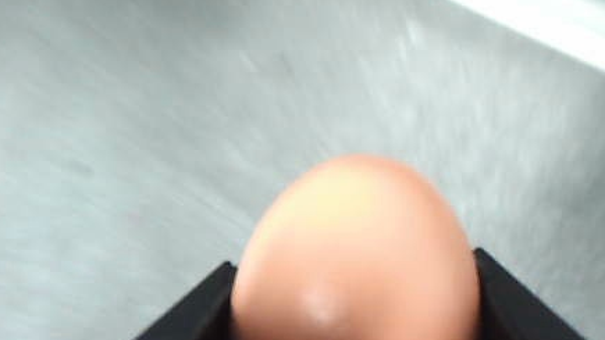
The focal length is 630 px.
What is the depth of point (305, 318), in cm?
9.2
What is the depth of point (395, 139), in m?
0.30
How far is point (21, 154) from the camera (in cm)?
33.5
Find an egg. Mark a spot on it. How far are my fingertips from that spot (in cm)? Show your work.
Where the fingertips would meet: at (355, 275), depth ≈ 12.3 cm
Egg: at (356, 290), depth ≈ 9.2 cm
Ahead = object depth - fingertip depth = 9.2 - 12.3 = -3.1 cm
Right of the fingertips ≈ 0.0 cm
Down from the fingertips ≈ -0.5 cm
Total distance = sqrt(ahead^2 + right^2 + down^2) = sqrt((-3.1)^2 + 0.0^2 + (-0.5)^2) = 3.1 cm
